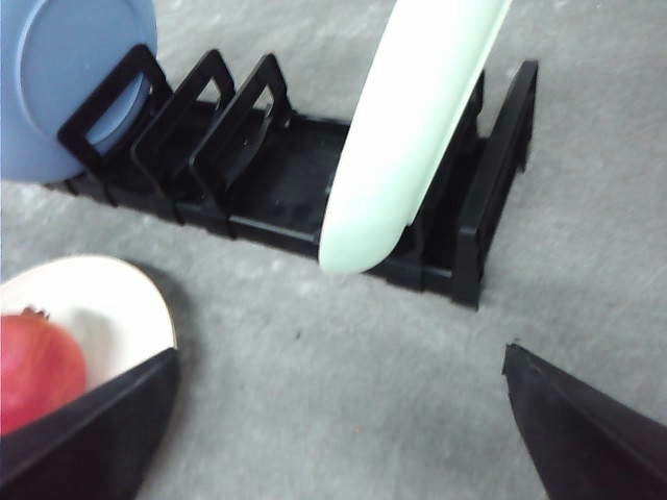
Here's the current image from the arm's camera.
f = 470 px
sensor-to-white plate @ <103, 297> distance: 34 centimetres
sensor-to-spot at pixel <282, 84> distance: 34 centimetres
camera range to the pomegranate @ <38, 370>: 26 centimetres
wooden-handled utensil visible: NO
